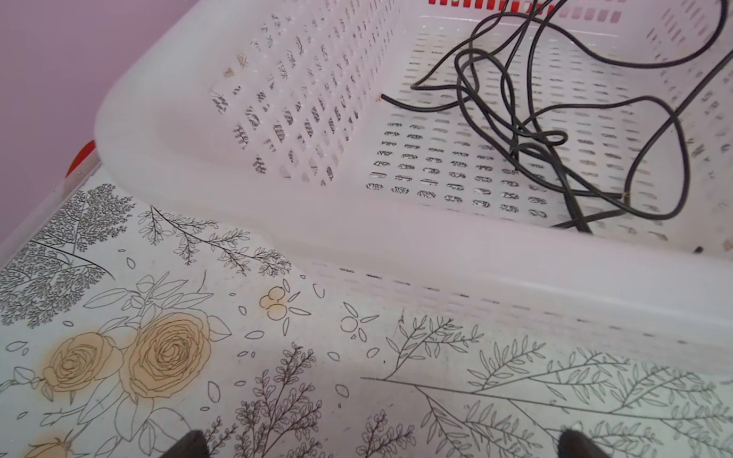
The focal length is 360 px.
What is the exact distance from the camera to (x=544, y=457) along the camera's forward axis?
13.4 centimetres

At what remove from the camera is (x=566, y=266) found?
65mm

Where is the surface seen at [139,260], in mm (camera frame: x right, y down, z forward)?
(-123, 17, 203)

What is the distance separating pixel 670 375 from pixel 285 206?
7.09 inches

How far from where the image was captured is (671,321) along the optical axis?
0.195 ft

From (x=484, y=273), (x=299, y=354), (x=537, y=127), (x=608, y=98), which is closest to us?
(x=484, y=273)

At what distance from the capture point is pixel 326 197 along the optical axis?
0.257ft

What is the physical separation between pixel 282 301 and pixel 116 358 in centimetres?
7.8

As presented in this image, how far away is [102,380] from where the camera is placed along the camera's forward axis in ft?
0.543

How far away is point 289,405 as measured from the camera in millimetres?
153

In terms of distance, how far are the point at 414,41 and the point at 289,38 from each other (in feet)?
0.602

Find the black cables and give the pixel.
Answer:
[527,131]

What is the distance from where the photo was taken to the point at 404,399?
0.151 metres

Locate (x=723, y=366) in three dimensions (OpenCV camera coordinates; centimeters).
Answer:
(13.3, 4.8, 12.3)

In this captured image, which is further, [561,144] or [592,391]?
[561,144]

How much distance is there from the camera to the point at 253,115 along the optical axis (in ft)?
0.476

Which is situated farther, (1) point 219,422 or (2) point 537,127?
(2) point 537,127

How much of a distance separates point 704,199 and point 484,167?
0.116m
